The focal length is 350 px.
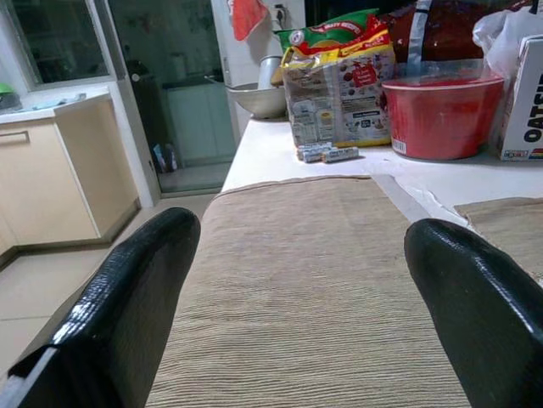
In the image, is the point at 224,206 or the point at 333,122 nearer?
the point at 224,206

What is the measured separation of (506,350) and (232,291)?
0.17 meters

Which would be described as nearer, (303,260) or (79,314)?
(79,314)

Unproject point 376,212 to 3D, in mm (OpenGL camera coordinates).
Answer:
(86, -8, -286)

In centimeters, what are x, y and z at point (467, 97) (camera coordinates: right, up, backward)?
(19.6, 10.7, -34.2)

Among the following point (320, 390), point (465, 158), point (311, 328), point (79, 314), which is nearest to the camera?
point (79, 314)

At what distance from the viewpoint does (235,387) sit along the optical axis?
148 millimetres

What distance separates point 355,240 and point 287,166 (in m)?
0.20

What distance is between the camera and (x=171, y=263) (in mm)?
85

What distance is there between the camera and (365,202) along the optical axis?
30.7 cm

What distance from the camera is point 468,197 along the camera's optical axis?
11.65 inches

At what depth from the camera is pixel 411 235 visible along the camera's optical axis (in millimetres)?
98

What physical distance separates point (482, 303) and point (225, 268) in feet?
0.60

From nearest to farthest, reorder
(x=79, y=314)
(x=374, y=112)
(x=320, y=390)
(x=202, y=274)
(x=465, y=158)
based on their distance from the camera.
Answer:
(x=79, y=314) → (x=320, y=390) → (x=202, y=274) → (x=465, y=158) → (x=374, y=112)

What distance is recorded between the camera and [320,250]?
0.799 ft

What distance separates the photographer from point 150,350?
7.2 centimetres

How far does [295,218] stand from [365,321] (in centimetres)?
13.1

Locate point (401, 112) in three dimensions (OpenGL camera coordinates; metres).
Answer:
(0.144, 0.102, -0.385)

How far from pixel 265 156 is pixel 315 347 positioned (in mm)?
337

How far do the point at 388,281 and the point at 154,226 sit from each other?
0.16 meters

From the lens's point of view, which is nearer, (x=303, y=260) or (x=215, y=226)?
(x=303, y=260)

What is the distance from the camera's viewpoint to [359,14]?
0.50 m

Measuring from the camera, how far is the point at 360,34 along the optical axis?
487 mm
